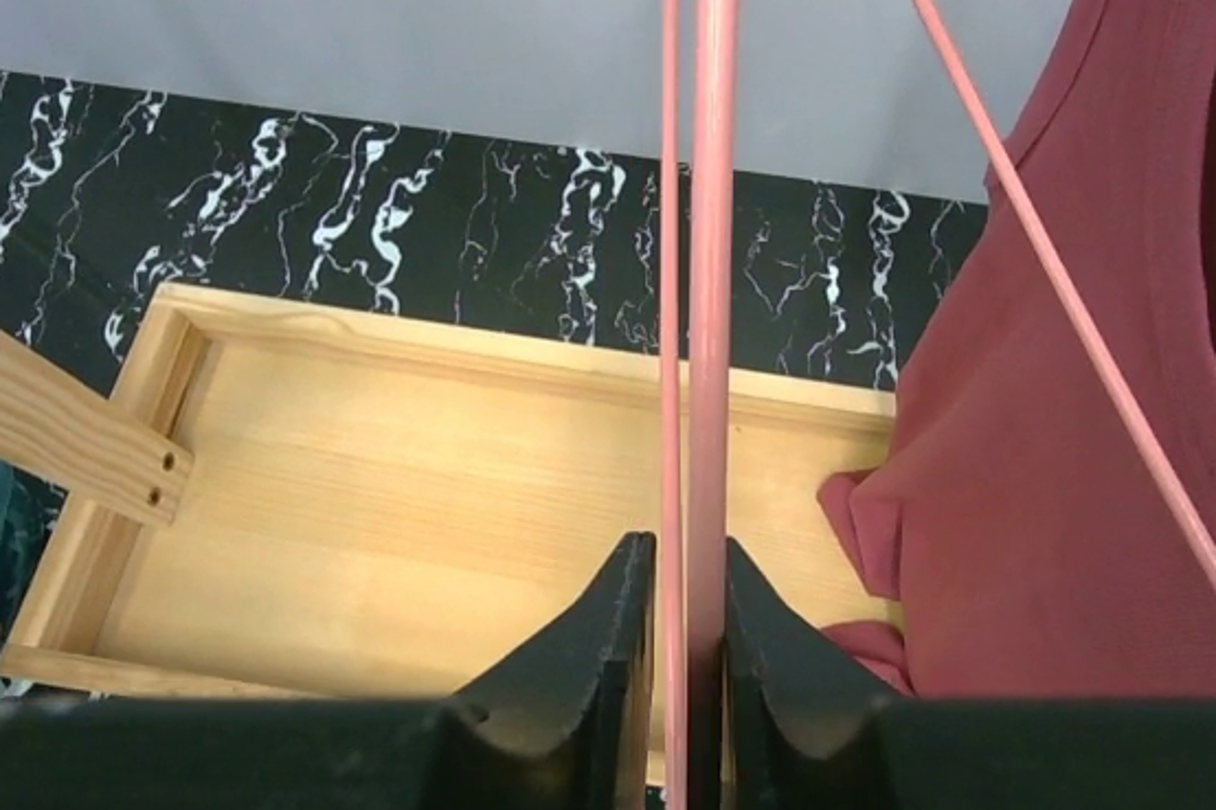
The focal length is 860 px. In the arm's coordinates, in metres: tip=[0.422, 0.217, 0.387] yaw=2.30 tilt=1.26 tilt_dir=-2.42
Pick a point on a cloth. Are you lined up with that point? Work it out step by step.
Cloth: at (1015, 523)
Going straight down, the gripper lands at: (676, 724)
Gap right in the picture ≈ 0.136 m
Gap up in the picture ≈ 0.064 m
Picture right, in the arm's axes = (cos(yaw), sin(yaw)) = (cos(2.30), sin(2.30)) = (-0.666, 0.746)
Picture up, in the arm's axes = (-sin(yaw), cos(yaw)) = (-0.746, -0.666)
Move = gap right × picture right + gap up × picture up = 0.136 × (-0.666, 0.746) + 0.064 × (-0.746, -0.666) = (-0.138, 0.059) m
New position = tip + move = (0.422, 0.217) + (-0.138, 0.059) = (0.284, 0.276) m
Length of the move = √((-0.138)² + 0.059²) = 0.150 m
Lined up (within 0.02 m)? 0.150 ≥ 0.02, so no
